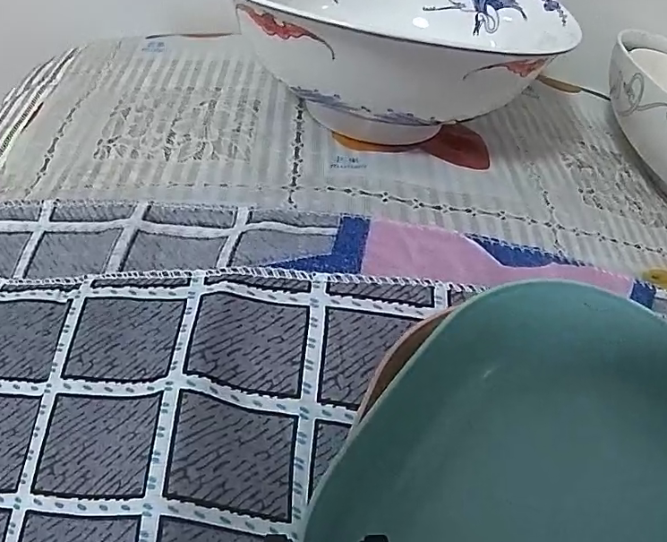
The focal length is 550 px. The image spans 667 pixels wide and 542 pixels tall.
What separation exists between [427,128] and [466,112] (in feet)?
0.109

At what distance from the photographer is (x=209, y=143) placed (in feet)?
0.866

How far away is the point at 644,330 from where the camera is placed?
0.144m

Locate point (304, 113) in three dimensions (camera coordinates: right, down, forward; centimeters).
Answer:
(-1.5, -8.8, 29.7)

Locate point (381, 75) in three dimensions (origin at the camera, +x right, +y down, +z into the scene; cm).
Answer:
(1.9, -8.0, 21.2)

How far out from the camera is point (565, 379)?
15.0 cm

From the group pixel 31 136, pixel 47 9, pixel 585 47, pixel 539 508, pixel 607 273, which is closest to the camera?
pixel 539 508

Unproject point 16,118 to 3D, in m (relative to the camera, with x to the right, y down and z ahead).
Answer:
(-0.180, -0.100, 0.277)

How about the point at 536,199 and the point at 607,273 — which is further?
the point at 536,199

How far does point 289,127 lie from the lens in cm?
28.2

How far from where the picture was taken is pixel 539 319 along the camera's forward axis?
0.493ft

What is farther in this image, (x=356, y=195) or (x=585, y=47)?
(x=585, y=47)

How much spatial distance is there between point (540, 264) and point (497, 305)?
0.254 ft

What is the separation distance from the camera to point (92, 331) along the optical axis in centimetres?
17.3

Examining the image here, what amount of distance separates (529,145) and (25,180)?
26.8cm

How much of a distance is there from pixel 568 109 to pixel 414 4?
12.6 cm

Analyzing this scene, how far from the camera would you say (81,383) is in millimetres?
158

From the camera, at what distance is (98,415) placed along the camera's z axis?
0.150 metres

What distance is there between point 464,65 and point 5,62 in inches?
13.66

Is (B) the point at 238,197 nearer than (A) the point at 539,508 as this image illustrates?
No

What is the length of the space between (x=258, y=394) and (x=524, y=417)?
79 mm

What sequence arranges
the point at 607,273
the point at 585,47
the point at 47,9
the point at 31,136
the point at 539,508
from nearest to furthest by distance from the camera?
the point at 539,508
the point at 607,273
the point at 31,136
the point at 47,9
the point at 585,47

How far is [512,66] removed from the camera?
0.694 ft
